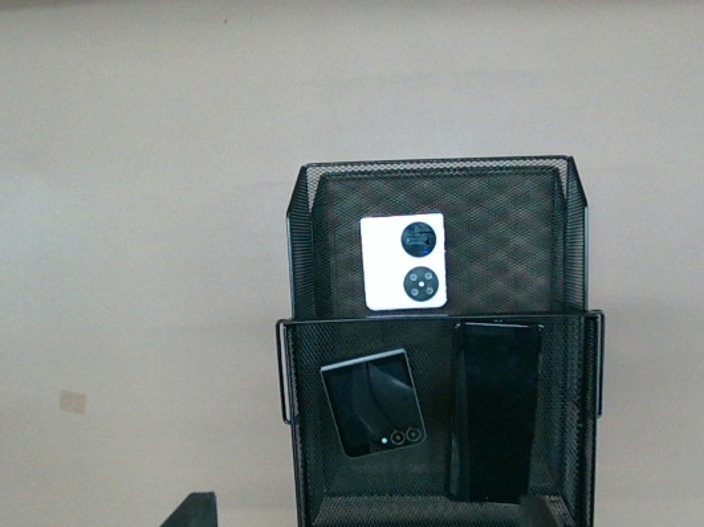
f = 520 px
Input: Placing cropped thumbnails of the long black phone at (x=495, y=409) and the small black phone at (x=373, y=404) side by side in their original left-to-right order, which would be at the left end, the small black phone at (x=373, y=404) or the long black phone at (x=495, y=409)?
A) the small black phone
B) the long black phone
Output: A
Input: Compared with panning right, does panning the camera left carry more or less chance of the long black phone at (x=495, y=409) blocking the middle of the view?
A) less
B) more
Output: A
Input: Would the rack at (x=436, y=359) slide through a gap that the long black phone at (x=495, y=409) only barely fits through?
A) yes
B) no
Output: B
